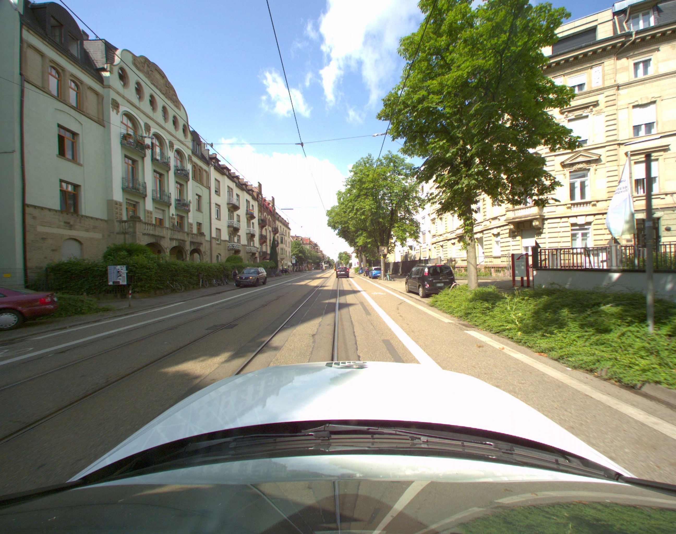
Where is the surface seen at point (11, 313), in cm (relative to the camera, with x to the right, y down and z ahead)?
(-984, 140, 751)

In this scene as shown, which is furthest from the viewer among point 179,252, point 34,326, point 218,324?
point 179,252

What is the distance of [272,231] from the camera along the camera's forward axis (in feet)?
217

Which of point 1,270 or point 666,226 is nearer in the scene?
point 1,270

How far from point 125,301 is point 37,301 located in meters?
6.00

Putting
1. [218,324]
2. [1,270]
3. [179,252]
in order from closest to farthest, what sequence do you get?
[218,324] < [1,270] < [179,252]

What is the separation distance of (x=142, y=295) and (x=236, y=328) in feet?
38.1

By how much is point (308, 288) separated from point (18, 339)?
1344 centimetres

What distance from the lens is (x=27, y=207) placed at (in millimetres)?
14031

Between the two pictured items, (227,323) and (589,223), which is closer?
(227,323)

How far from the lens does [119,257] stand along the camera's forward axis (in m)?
15.0

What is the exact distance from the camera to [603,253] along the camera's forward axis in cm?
1107

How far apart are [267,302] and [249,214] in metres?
38.8

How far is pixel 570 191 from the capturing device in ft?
61.0

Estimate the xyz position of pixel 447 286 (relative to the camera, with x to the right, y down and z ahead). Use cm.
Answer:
(408, 81, 984)

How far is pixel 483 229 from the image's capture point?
25.2 metres

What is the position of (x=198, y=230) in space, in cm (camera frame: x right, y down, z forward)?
(-1829, -437, 3201)

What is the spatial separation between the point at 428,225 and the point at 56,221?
41012mm

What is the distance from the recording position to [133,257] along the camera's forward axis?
49.6 ft

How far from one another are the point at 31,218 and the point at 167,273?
7217mm

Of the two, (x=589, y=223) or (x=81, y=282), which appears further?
(x=589, y=223)

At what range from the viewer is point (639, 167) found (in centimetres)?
366

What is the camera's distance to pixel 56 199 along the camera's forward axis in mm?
15519
